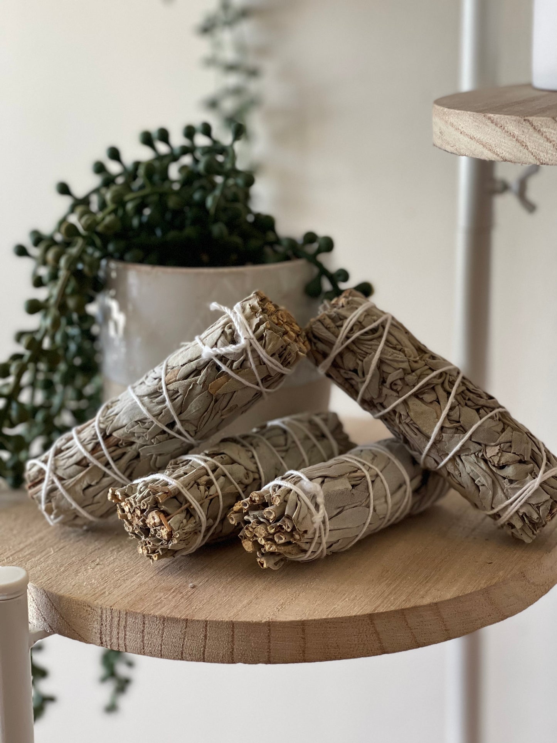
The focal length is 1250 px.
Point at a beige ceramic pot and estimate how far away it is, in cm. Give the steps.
Position in the image: (186, 314)
Opposite edges: (100, 305), (327, 380)
Size in pixels = √((327 − 100)² + (380 − 305)²) = 239 px
Real size ≈ 11.0 cm
Depth = focal length × real size ÷ size in pixels = 1250 × 11.0 ÷ 239 = 57.5 cm
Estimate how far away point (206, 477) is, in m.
0.50
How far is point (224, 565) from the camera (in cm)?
50.6
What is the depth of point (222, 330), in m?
0.49
